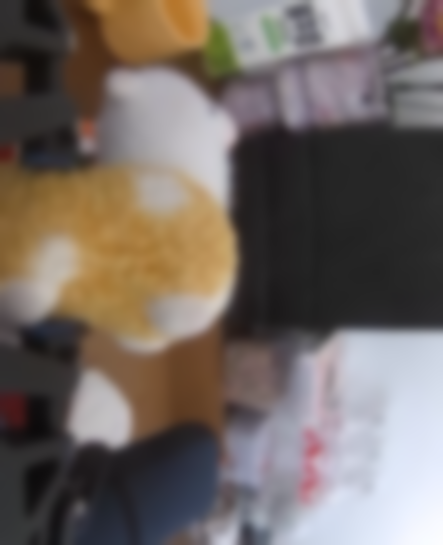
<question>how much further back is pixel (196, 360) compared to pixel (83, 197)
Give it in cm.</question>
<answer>31.5cm</answer>
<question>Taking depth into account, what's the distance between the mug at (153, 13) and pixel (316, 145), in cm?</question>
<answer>27.3cm</answer>
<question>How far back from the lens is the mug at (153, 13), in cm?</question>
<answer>30.0cm</answer>
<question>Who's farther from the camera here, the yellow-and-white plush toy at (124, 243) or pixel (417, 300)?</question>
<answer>Pixel (417, 300)</answer>
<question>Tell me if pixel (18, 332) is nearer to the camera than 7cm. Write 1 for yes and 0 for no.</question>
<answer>0</answer>
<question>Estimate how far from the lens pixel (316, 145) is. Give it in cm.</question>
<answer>49.0cm</answer>
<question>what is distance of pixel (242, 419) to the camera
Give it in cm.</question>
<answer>55.3cm</answer>
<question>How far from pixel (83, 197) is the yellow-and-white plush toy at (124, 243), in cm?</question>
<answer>1.7cm</answer>
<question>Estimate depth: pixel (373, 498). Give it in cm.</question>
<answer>56.8cm</answer>
